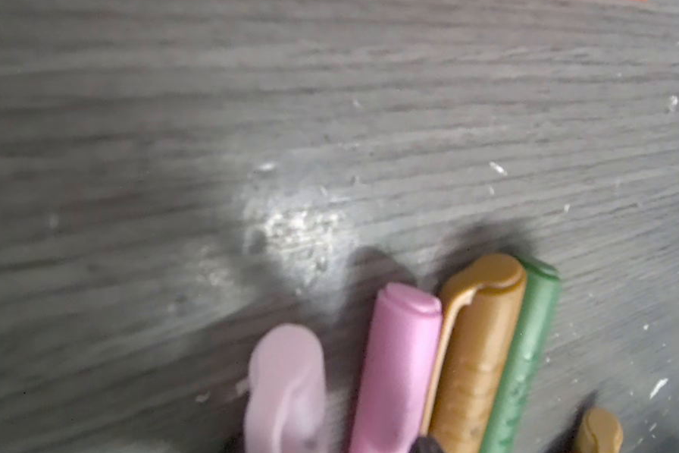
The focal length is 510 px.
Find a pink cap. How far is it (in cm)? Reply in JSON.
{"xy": [406, 322], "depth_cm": 9.2}
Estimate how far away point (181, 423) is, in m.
0.09
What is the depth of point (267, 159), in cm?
7.6
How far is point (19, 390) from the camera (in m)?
0.07
